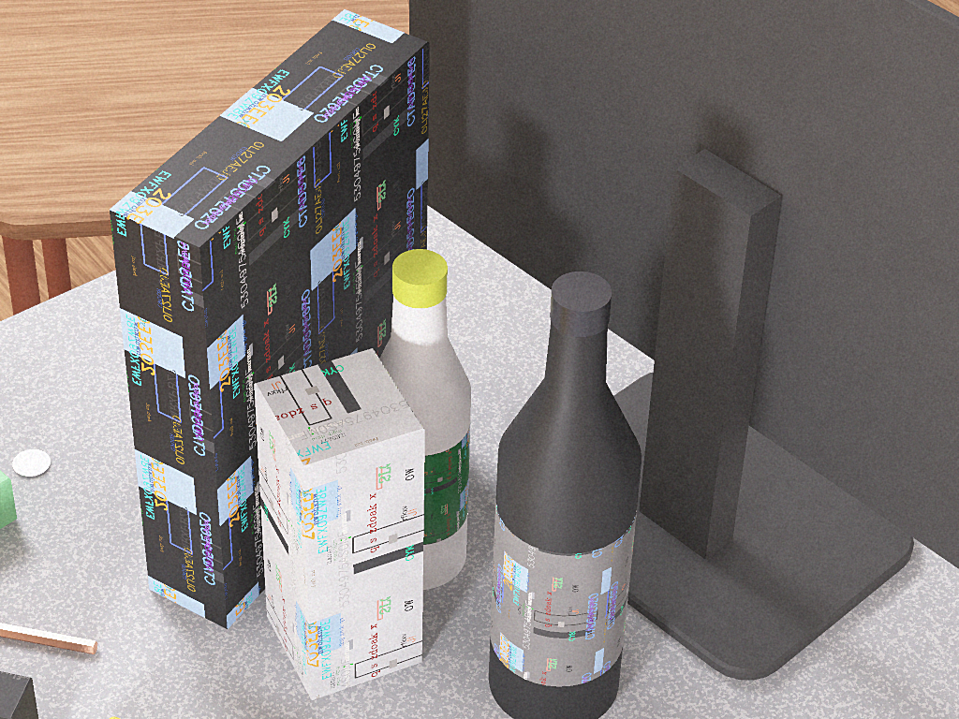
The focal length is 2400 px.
Along the camera's viewing axis, the bottle at <565, 524> is 1.25m out.
The bottle at <565, 524> lies at a distance from the coin at <31, 463> of about 0.42m.
The coin at <31, 463> has a depth from the camera of 1.51m.
The nearer to the camera, of the box at <342, 520> and the surface at <757, 439>, is the box at <342, 520>.
